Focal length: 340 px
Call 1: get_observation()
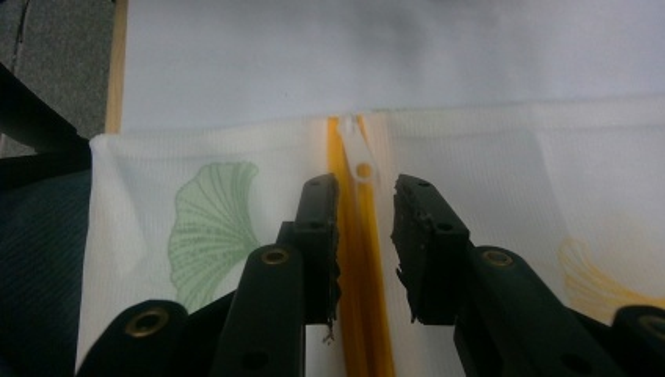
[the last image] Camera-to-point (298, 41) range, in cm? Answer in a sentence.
From where the picture was taken, point (298, 41) is about 14.3 centimetres away.

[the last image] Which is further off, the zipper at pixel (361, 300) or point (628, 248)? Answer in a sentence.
Depth comparison of the zipper at pixel (361, 300) and point (628, 248): the farther is point (628, 248).

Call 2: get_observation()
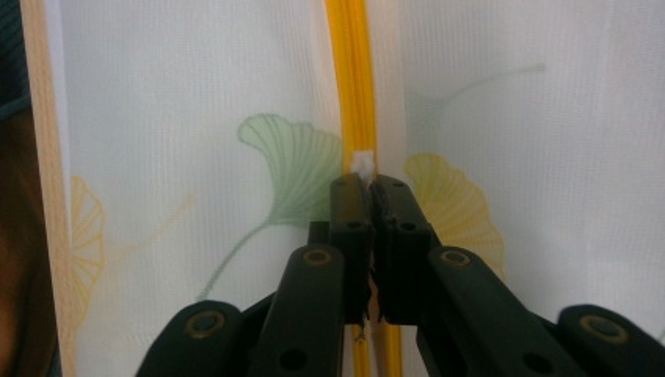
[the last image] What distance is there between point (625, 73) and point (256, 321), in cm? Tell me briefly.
distance from point (625, 73) to point (256, 321) is roughly 15.4 centimetres

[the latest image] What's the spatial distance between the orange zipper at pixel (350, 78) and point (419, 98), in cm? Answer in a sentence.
Taking depth into account, the orange zipper at pixel (350, 78) and point (419, 98) are 2.2 centimetres apart.

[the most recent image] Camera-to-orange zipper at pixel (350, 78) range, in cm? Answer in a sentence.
The camera sees the orange zipper at pixel (350, 78) at a depth of 9.8 centimetres.

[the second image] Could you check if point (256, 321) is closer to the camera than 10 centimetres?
Yes

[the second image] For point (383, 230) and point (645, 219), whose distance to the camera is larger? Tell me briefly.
For point (383, 230) versus point (645, 219), the deeper object is point (645, 219).

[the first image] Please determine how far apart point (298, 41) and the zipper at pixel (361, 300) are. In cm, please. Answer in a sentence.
From point (298, 41) to the zipper at pixel (361, 300) it is 10.7 centimetres.

